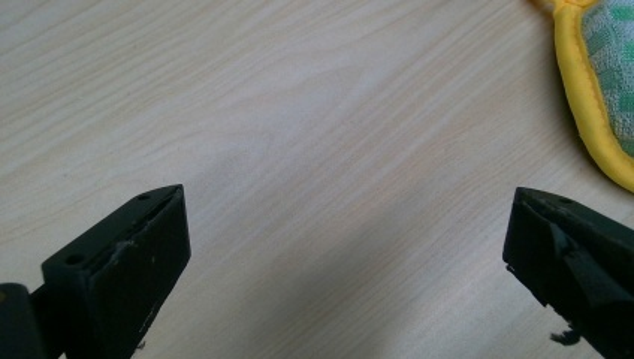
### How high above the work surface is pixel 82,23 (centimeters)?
0.0

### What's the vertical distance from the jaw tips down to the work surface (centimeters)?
3.2

